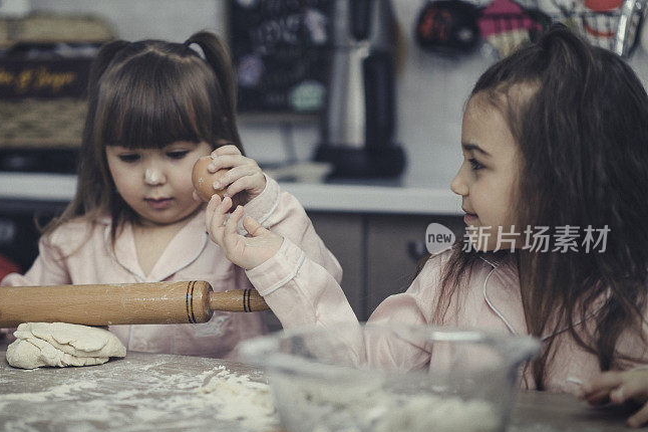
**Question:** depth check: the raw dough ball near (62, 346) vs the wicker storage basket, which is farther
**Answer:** the wicker storage basket

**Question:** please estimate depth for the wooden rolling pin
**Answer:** ~1.26 metres

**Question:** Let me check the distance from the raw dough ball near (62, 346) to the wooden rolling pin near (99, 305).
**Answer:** ~0.07 metres

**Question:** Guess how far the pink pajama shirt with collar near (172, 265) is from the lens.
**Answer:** ~1.52 metres

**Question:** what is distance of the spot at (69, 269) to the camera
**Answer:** ~1.57 metres

